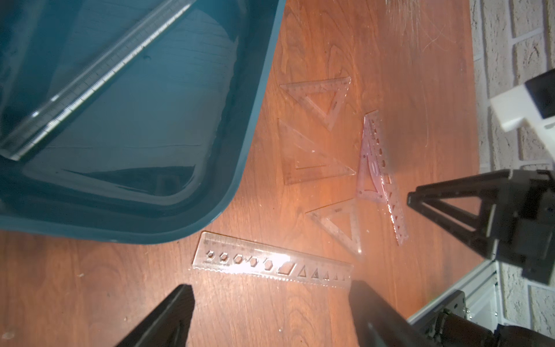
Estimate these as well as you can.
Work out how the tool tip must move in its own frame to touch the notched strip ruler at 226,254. Left 4.7 cm, down 6.3 cm, forward 7.6 cm.
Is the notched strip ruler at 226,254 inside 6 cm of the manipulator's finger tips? Nope.
